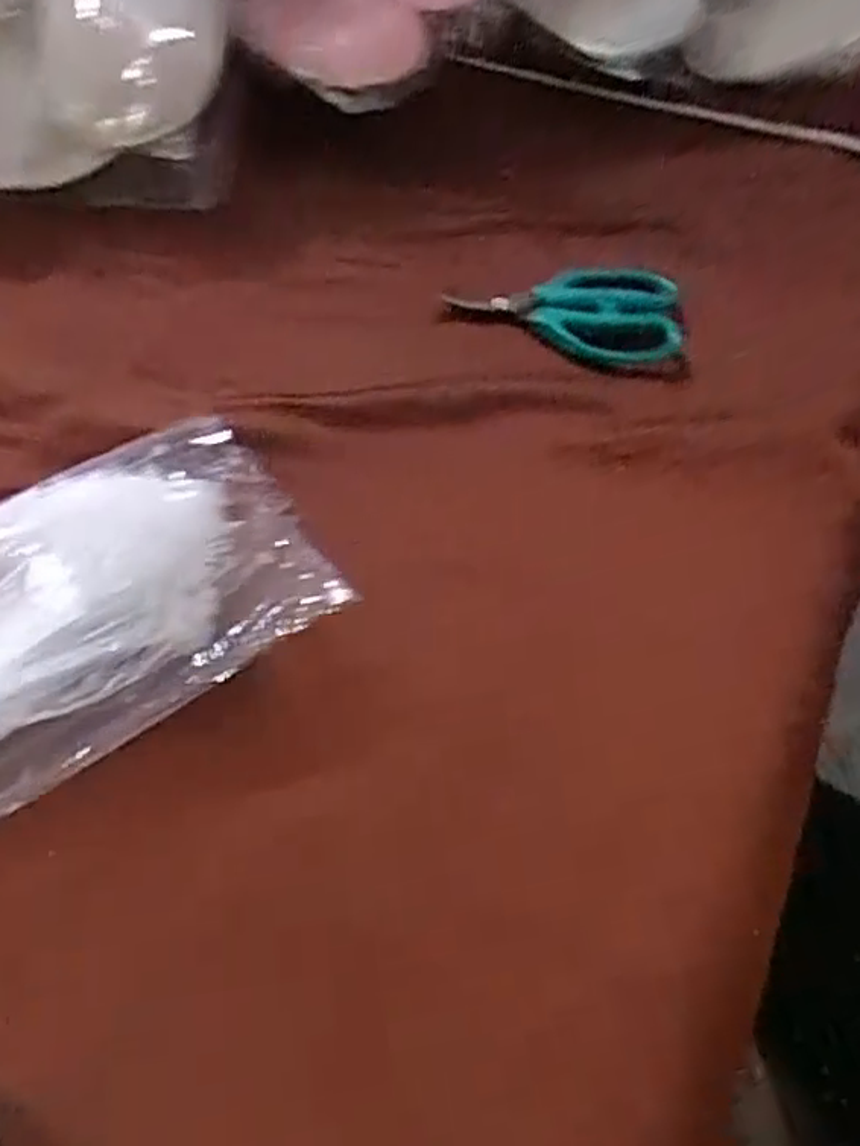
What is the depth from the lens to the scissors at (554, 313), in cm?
55.4
